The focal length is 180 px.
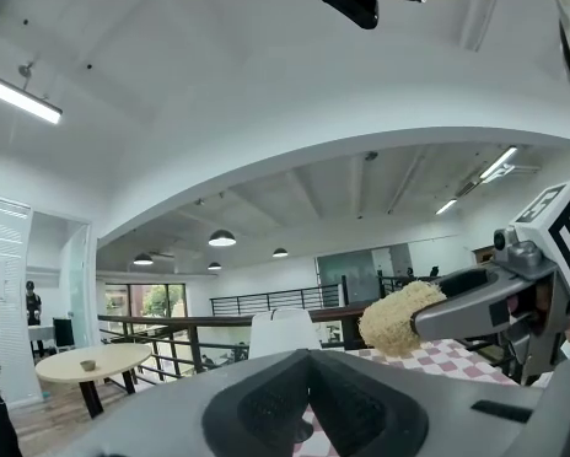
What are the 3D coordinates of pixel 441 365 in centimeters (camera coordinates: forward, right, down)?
(47.3, 64.0, 54.5)

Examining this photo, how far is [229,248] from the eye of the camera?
7698mm

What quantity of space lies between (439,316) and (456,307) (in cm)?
1.5

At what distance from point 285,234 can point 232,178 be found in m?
5.58

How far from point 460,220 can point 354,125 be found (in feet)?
24.85

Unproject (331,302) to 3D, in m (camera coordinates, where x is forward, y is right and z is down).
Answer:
(6.336, 1.690, 2.740)

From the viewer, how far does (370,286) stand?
6058 mm

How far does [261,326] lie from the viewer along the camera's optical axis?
0.39 metres

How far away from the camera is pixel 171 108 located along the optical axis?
91.21 inches

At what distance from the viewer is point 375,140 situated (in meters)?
1.26

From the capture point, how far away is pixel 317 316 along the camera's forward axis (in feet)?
3.53

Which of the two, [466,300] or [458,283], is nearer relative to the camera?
[466,300]

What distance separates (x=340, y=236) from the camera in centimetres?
650.9

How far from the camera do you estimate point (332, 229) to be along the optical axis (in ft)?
21.91

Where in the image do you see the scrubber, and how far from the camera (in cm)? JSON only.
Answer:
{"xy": [398, 315], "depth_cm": 13.2}

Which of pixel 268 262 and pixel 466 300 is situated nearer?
pixel 466 300

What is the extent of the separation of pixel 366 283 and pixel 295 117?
6199mm

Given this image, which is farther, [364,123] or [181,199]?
[181,199]
